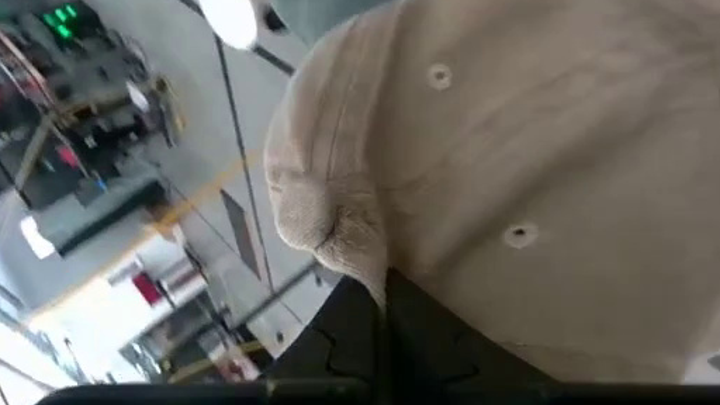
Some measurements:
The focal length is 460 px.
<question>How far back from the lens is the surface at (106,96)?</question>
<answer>Approximately 410.8 cm.</answer>
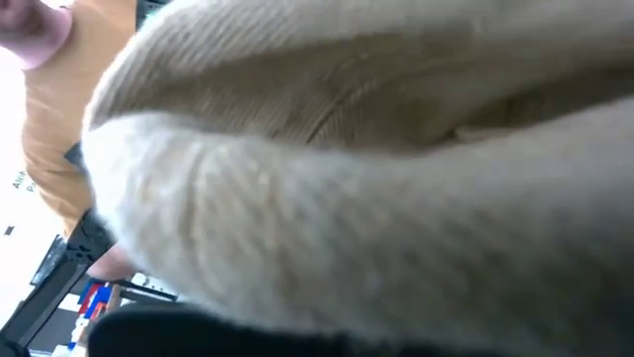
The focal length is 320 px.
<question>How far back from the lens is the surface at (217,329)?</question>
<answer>Approximately 3.5 cm.</answer>
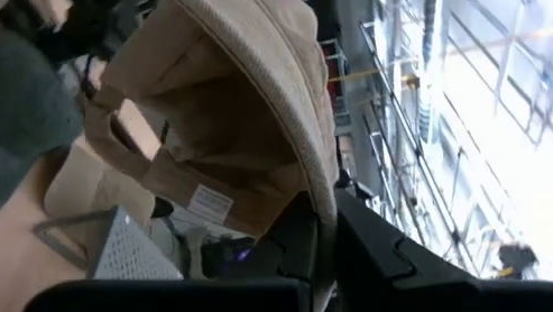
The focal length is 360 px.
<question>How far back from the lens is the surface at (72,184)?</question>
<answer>Approximately 58.3 cm.</answer>
